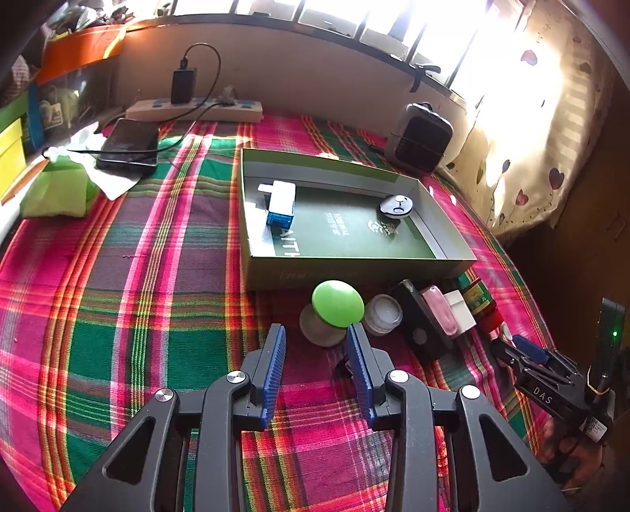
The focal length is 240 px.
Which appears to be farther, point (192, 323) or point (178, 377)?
point (192, 323)

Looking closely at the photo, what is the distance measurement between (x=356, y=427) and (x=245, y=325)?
0.311ft

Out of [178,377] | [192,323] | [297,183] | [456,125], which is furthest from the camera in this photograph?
[456,125]

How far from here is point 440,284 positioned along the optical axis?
23.4 cm

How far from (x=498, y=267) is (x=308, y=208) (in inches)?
12.95

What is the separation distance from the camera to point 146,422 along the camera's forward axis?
4.9cm

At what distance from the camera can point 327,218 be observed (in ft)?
0.780

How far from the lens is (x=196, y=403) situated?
0.065 metres

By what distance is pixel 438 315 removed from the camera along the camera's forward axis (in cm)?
17.6

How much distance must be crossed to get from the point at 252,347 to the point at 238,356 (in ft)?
0.035

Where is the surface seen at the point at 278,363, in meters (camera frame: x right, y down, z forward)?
(-0.015, 0.040, 0.096)

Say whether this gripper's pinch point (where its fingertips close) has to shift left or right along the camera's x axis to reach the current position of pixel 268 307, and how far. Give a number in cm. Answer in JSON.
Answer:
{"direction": "left", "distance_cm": 3.0}

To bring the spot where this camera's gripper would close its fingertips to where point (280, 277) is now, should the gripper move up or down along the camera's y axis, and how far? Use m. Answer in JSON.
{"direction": "up", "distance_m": 0.029}

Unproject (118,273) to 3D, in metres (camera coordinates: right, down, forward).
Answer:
(-0.142, 0.004, 0.134)

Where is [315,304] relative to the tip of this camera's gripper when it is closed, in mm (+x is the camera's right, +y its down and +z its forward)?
(1, -14, 7)

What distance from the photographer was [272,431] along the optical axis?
111 mm

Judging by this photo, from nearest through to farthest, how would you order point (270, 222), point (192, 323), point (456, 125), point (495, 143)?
point (192, 323) < point (270, 222) < point (495, 143) < point (456, 125)

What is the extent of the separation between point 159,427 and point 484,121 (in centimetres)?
79.1

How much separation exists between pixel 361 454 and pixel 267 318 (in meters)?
0.107

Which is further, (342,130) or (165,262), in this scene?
(342,130)

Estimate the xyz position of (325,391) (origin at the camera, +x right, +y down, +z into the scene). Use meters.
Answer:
(0.007, 0.075, 0.135)

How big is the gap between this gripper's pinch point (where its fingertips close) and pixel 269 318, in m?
0.038

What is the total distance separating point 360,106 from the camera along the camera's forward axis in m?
0.481

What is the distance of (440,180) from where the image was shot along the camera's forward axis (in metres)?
0.489

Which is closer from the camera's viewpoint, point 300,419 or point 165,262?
point 300,419

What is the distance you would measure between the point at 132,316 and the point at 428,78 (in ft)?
2.354

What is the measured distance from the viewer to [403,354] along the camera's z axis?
16.8cm
